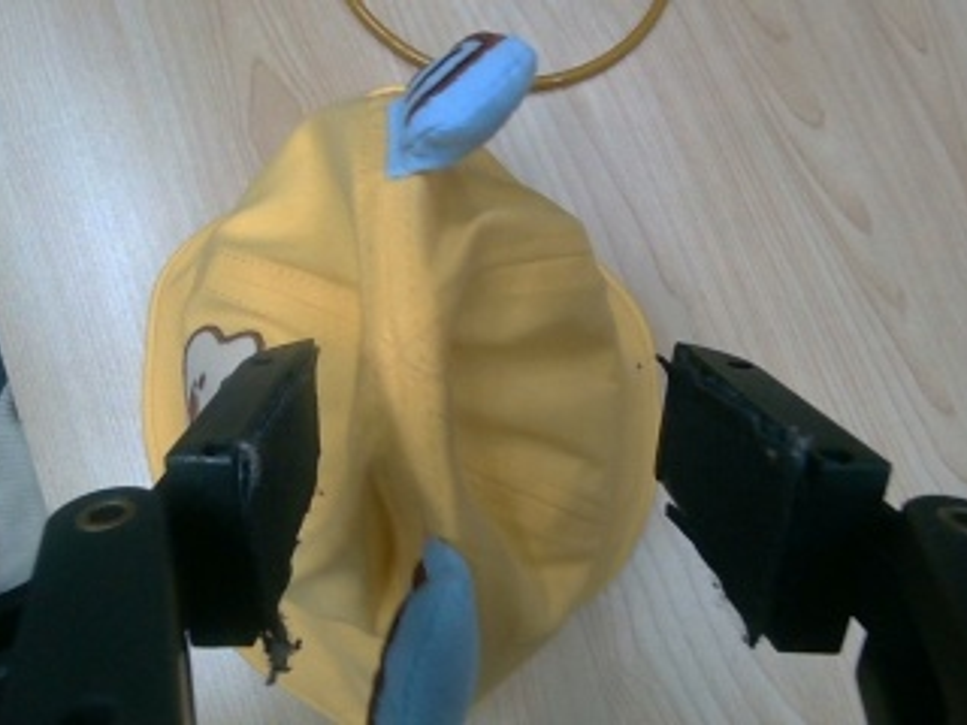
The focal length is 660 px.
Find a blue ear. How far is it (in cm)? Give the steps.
Location: (427, 675)
Opposite edges: (394, 628), (479, 650)
Size in pixels = √((479 − 394)² + (650 − 628)²) = 88 px
Real size ≈ 1.6 cm
Depth = focal length × real size / size in pixels = 660 × 1.6 / 88 = 12.0 cm
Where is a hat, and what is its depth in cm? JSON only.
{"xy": [491, 403], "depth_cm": 16.2}
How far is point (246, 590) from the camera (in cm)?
7.2
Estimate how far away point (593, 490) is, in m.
0.189
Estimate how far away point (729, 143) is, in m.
0.280
